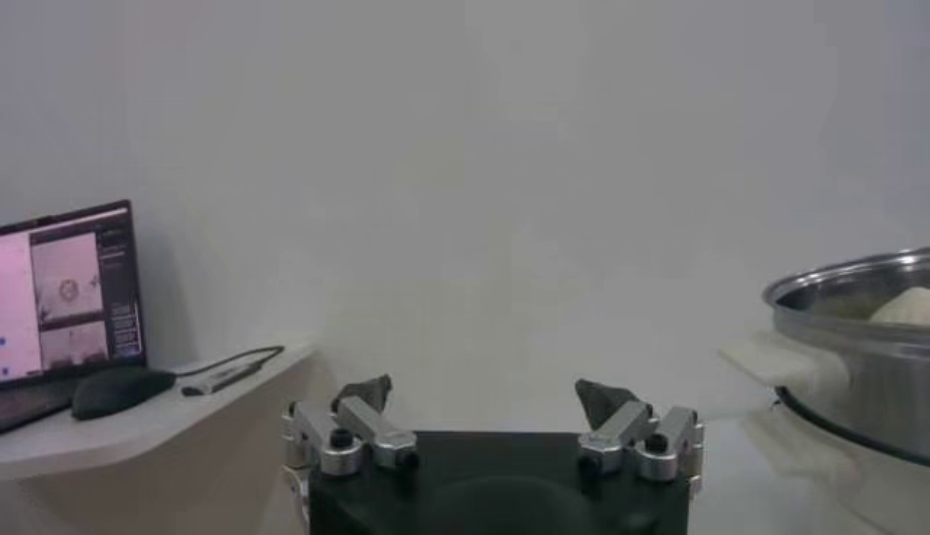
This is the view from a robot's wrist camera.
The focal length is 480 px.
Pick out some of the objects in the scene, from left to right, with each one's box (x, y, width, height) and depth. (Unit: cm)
laptop: [0, 201, 147, 231], 67.9 cm
black computer mouse: [71, 366, 105, 54], 48.2 cm
silver metal steamer pot: [763, 247, 167, 220], 26.0 cm

